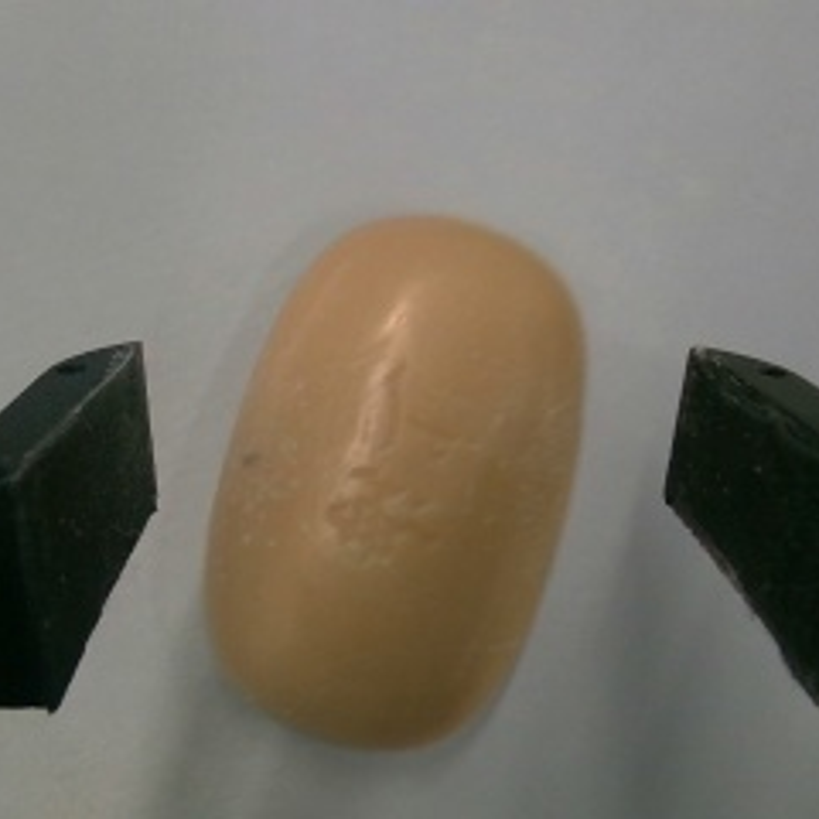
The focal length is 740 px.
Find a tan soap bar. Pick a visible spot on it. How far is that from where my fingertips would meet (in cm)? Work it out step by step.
Where the fingertips would meet: at (398, 377), depth ≈ 10.8 cm
Tan soap bar: at (404, 448), depth ≈ 11.7 cm
Forward = object depth − fingertip depth = 11.7 − 10.8 = 0.9 cm
Right of the fingertips ≈ 0.1 cm
Down from the fingertips ≈ 1.1 cm
Distance = √(forward² + right² + down²) = √(0.9² + 0.1² + 1.1²) = 1.4 cm
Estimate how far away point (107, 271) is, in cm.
15.1
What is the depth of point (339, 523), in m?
0.117
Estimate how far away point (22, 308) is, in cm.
15.0
